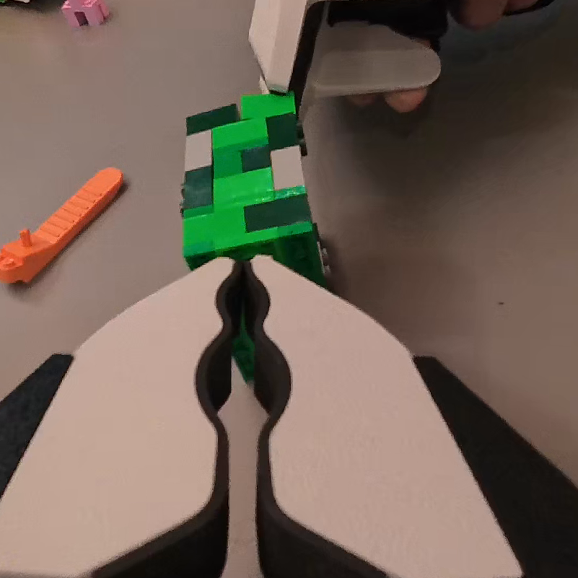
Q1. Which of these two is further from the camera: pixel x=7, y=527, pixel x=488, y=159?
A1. Pixel x=488, y=159.

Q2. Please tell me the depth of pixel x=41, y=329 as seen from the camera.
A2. 21.9 cm.

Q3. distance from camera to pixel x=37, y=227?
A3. 25.9 cm.

